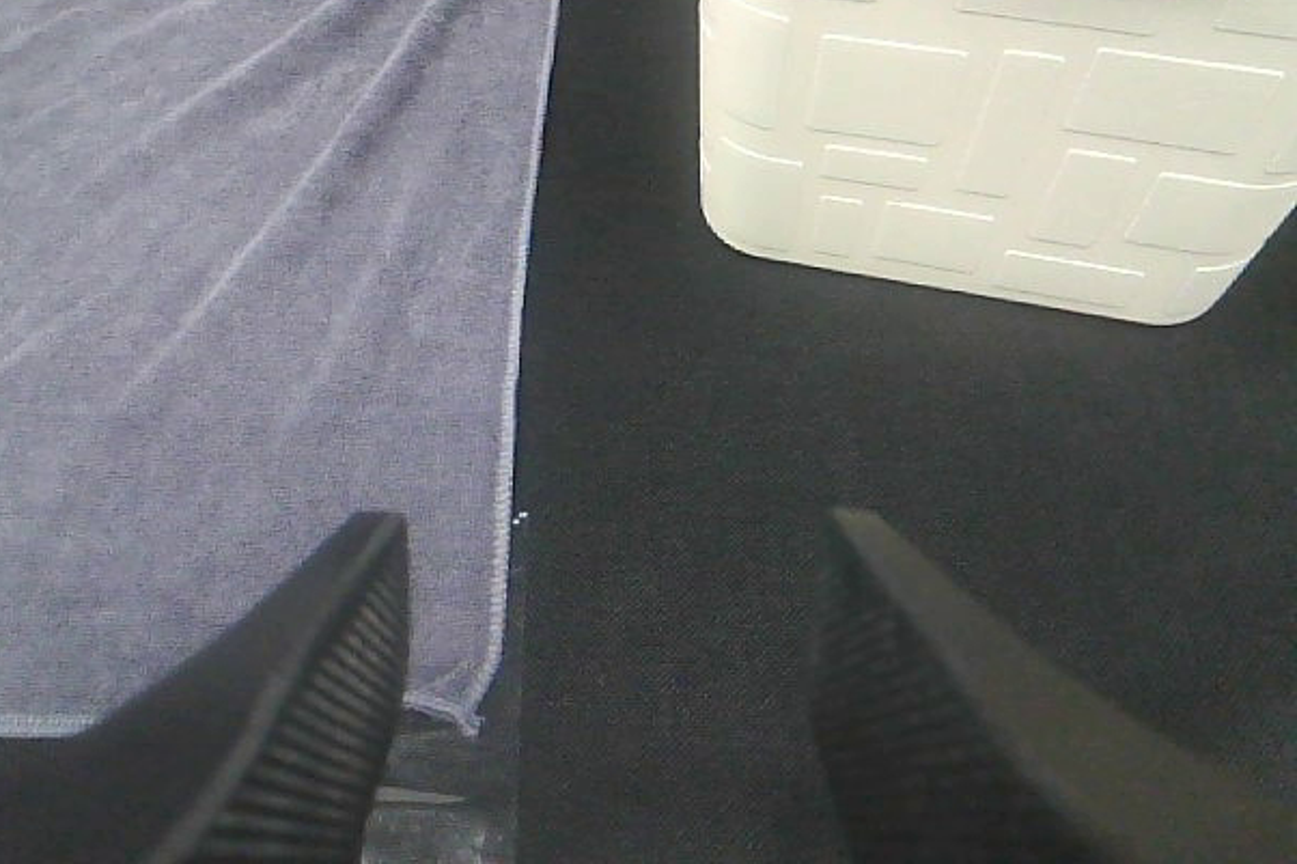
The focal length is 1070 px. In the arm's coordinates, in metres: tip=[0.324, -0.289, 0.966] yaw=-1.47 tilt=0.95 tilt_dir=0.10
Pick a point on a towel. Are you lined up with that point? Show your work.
Towel: pixel (220, 240)
Going straight down, the gripper lands: below the picture
Error right in the picture ≈ -0.159 m
Error up in the picture ≈ 0.248 m
Picture right, in the arm's axes = (cos(yaw), sin(yaw)) = (cos(-1.47), sin(-1.47)) = (0.101, -0.995)
Picture up, in the arm's axes = (-sin(yaw), cos(yaw)) = (0.995, 0.101)
Move = error right × picture right + error up × picture up = -0.159 × (0.101, -0.995) + 0.248 × (0.995, 0.101) = (0.231, 0.183) m
New position = tip + move = (0.324, -0.289) + (0.231, 0.183) = (0.555, -0.106) m
Length of the move = √(0.231² + 0.183²) = 0.295 m
Lined up (within 0.02 m)? 0.295 ≥ 0.02, so no
